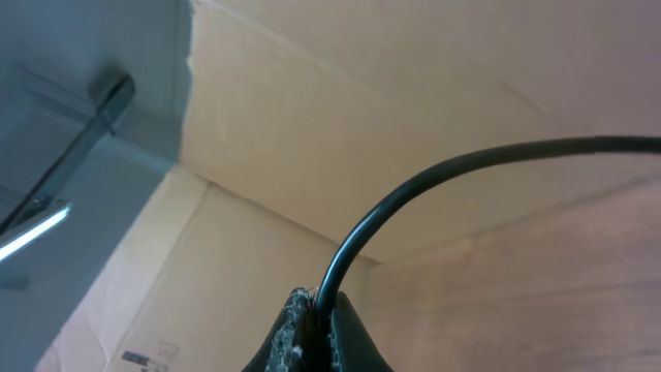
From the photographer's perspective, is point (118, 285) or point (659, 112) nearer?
point (659, 112)

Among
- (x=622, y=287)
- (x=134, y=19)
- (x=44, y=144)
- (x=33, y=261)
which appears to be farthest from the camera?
(x=44, y=144)

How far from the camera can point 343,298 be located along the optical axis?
0.086 m

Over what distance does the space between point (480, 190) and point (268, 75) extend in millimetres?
471

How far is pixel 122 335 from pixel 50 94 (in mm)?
3291

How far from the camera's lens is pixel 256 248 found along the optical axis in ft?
3.755

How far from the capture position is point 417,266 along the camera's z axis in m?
1.003

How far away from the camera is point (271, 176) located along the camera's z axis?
91.4cm

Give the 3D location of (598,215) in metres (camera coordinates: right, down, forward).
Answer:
(0.479, 0.055, 0.586)

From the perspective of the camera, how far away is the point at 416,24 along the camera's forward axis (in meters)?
0.428

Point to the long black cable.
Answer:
(434,177)

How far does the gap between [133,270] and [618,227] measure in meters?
1.137

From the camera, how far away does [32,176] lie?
278.8cm

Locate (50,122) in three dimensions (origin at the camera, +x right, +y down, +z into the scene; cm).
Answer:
(-251.8, -56.0, 300.7)

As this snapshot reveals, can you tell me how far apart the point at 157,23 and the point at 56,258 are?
2.125 metres

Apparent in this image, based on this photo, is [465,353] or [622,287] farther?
[465,353]

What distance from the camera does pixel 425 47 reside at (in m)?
0.452

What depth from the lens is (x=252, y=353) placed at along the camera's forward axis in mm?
1018
